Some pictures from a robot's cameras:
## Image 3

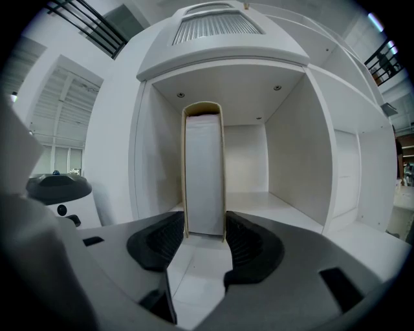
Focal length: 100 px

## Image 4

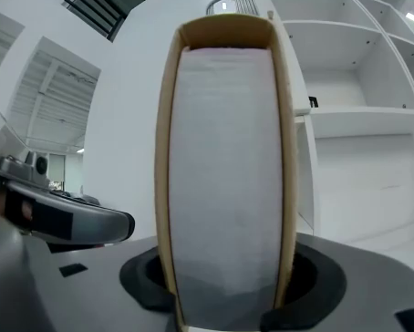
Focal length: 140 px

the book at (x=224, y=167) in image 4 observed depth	5 cm.
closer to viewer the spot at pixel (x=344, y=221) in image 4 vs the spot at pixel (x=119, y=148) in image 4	The spot at pixel (x=344, y=221) in image 4.
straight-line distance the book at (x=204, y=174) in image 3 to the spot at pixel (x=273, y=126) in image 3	26 cm.
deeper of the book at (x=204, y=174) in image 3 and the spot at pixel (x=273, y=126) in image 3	The spot at pixel (x=273, y=126) in image 3.
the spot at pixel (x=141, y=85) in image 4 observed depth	81 cm.
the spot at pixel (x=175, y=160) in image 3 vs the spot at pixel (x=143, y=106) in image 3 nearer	The spot at pixel (x=143, y=106) in image 3.
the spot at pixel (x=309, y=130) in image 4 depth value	23 cm.
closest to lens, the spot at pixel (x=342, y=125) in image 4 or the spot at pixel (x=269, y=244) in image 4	The spot at pixel (x=269, y=244) in image 4.
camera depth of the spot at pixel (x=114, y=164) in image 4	86 cm.
